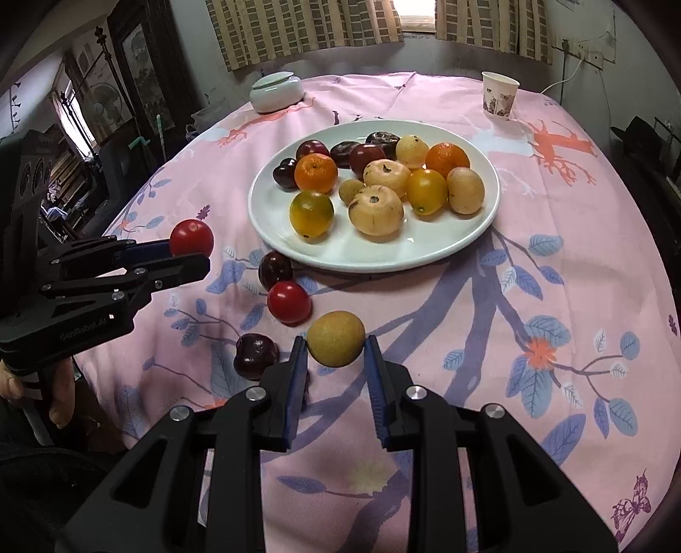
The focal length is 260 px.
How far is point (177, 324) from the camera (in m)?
0.213
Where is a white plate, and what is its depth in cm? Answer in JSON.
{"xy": [422, 243], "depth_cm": 20.8}
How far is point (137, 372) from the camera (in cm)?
17.6
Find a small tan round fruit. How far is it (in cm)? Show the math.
Position in the image: (336, 334)
Endpoints: (331, 312), (342, 366)
Apparent span = sqrt((342 - 331)^2 + (366 - 312)^2) = 55 px
Real span ≈ 2.6 cm
Distance from the camera = focal length * real span / apparent span = 260 * 2.6 / 55 = 12.3 cm
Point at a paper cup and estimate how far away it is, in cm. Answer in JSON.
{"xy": [500, 89], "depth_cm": 29.1}
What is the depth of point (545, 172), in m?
0.235
